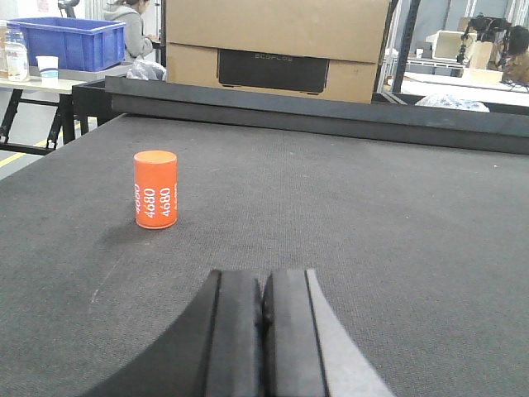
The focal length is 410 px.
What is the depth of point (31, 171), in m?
0.60
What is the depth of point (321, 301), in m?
0.10
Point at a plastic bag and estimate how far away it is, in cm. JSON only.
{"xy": [447, 101], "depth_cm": 164.3}
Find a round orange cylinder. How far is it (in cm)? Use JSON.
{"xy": [154, 165], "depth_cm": 43.6}
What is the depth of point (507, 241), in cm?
51.8
